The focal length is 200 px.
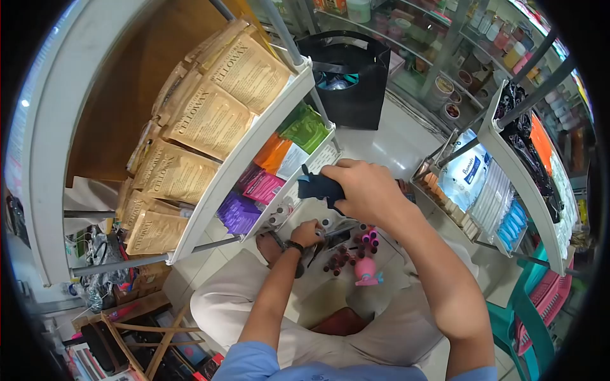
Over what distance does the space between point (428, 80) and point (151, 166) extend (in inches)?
32.94

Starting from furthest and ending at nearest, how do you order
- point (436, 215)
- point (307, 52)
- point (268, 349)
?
point (436, 215) > point (307, 52) > point (268, 349)

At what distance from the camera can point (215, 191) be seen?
267mm

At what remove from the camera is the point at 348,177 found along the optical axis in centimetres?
24.6

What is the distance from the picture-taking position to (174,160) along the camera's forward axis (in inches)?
8.32

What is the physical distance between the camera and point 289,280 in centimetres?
42.8

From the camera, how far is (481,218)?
0.321m

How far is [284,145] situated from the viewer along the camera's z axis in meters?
0.425

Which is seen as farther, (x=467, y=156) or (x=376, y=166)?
(x=467, y=156)

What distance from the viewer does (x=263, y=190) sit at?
0.505 meters

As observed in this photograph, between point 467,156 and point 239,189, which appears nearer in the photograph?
point 467,156

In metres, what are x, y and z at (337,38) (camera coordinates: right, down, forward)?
(0.165, -0.776, 0.741)

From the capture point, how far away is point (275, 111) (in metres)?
0.249

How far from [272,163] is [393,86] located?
2.223 feet

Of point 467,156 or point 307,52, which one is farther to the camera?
point 307,52

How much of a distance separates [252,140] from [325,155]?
0.534 m

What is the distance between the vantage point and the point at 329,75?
549 mm

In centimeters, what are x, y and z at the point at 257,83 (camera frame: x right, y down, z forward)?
(-6.0, -14.0, 21.7)

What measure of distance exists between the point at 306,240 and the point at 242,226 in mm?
189

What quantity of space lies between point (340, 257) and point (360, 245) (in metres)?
0.096

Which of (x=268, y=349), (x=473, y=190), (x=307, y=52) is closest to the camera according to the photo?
(x=268, y=349)

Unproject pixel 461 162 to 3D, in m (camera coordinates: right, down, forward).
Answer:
(0.363, -0.072, 0.340)

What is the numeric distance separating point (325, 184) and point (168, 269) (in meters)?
1.292
